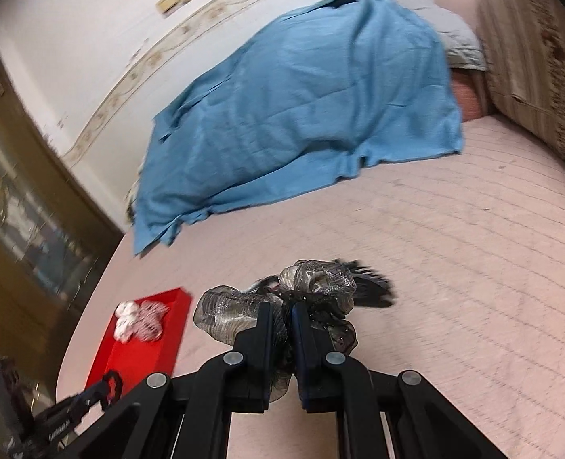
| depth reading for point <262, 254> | 42.6 cm |
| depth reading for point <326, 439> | 17.0 cm |
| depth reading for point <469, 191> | 29.4 cm |
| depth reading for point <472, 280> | 21.3 cm |
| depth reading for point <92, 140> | 93.1 cm |
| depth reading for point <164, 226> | 70.5 cm |
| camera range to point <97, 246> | 107.8 cm |
